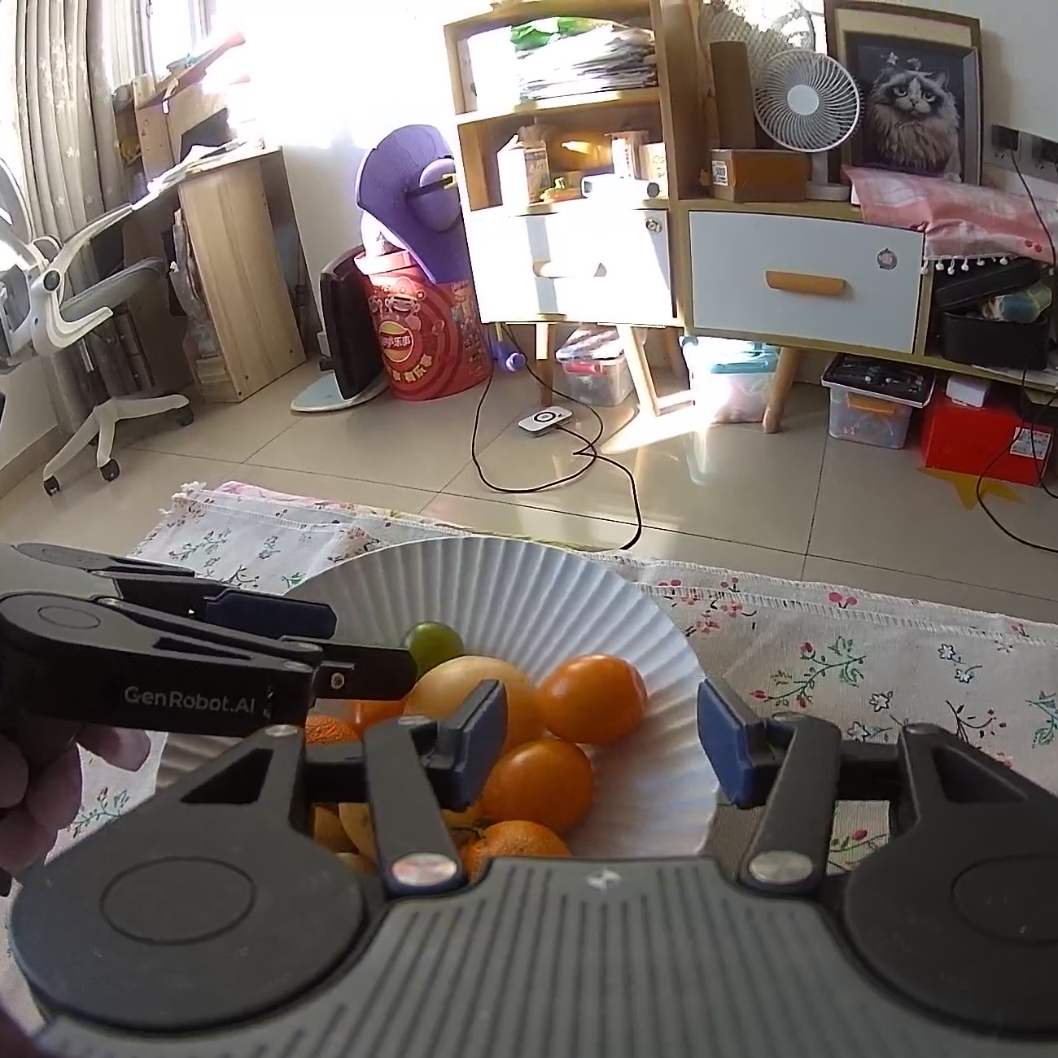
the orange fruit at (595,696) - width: 36 millimetres
